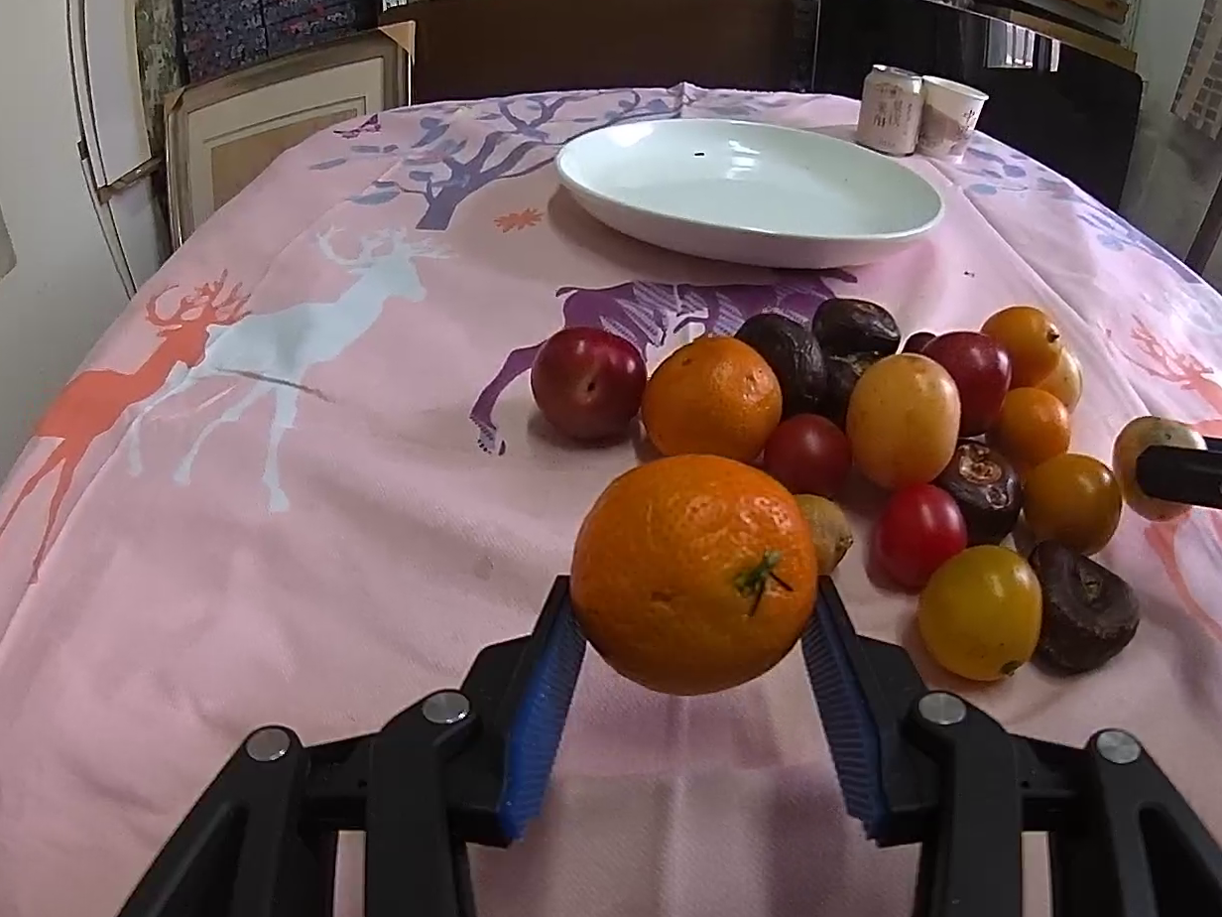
From what you can see on screen, is the orange mandarin up or down from the empty white plate seen at (751, 196)?
Down
Hey, can you tell me if the orange mandarin is narrower than 2 cm?
No
Quick one: is the empty white plate seen at (751, 196) closer to the lens than the orange mandarin, or farther?
Farther
